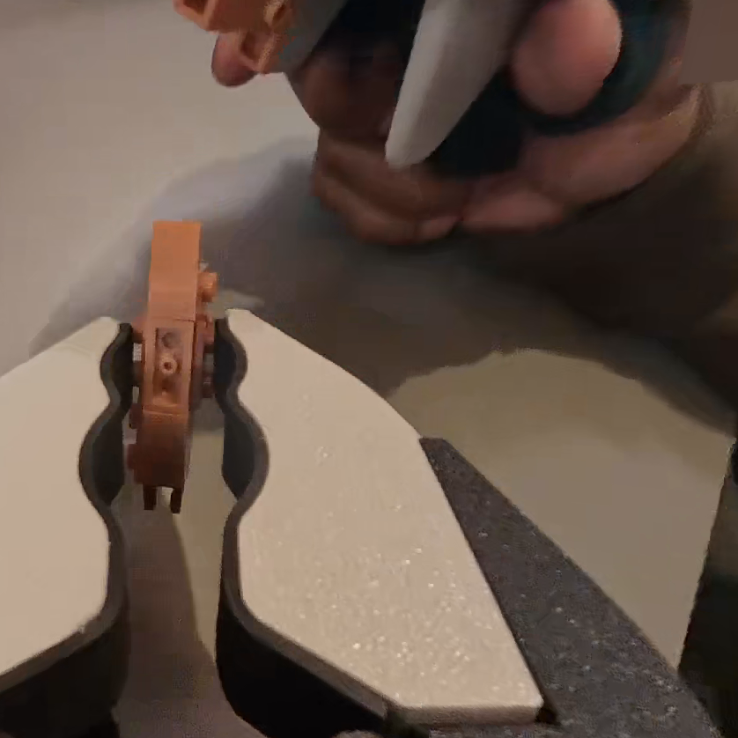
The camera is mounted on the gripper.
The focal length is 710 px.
(1) camera to the spot at [120, 59] distance pls
[inches] Digits only.
Solution: 9.4
(2) What's the depth to the spot at [122, 584]? [inches] Digits only.
Solution: 2.8
(3) I'm wondering how far the spot at [221, 524] is from the spot at [620, 477]. [inches] Digits only.
Solution: 5.8
(4) Could you estimate how far the spot at [413, 513] is from the camera? [inches] Digits only.
Solution: 3.4
